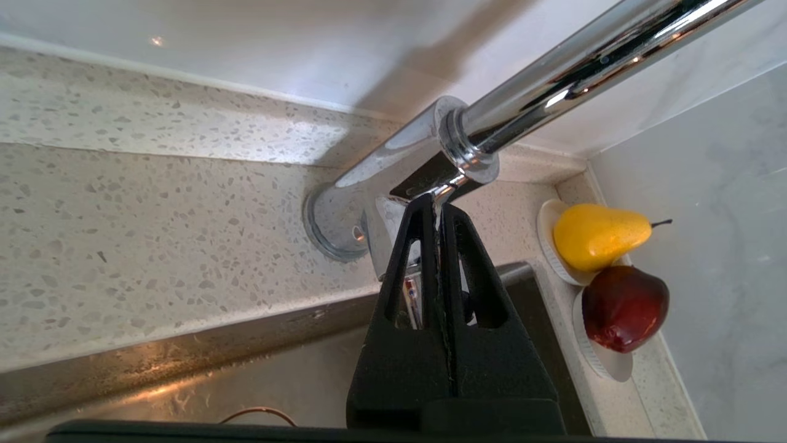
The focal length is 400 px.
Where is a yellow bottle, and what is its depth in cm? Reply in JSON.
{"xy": [599, 231], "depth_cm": 40.7}
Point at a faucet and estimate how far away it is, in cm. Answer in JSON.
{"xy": [435, 159], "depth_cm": 18.0}
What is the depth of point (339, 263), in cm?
23.9
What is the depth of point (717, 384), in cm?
41.1
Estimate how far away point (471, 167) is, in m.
0.18
